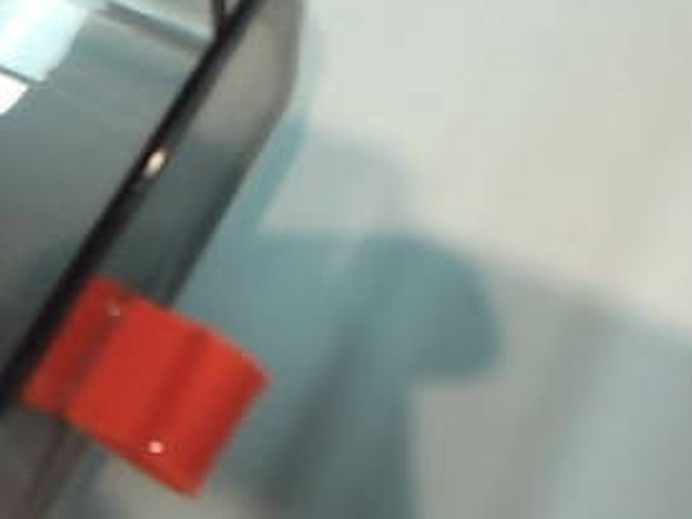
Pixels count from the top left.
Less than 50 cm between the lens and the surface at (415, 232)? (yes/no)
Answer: yes
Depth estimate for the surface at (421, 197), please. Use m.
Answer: around 0.228 m
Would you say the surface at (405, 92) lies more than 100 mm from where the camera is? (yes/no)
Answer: yes
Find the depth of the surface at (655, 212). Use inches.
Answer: around 9.1 in
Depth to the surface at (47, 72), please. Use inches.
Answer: around 9.3 in
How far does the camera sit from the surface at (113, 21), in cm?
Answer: around 24.2 cm
